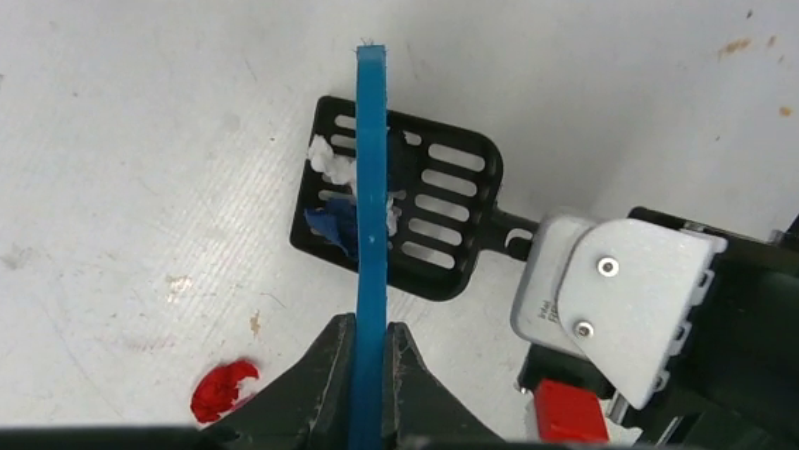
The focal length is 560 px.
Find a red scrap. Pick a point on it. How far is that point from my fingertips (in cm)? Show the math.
Where the fingertips would meet: at (371, 332), depth ~ 14.9 cm
Red scrap: at (216, 397), depth ~ 36.1 cm
Forward = object depth - fingertip depth = 36.1 - 14.9 = 21.2 cm
Right of the fingertips ~ -10.9 cm
Down from the fingertips ~ 6.7 cm
Distance = sqrt(forward**2 + right**2 + down**2) = sqrt(21.2**2 + (-10.9)**2 + 6.7**2) = 24.8 cm
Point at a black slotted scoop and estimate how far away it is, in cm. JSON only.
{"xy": [451, 219], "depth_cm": 34.2}
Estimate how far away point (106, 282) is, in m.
0.348
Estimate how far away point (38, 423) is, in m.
0.361
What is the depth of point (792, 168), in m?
0.393
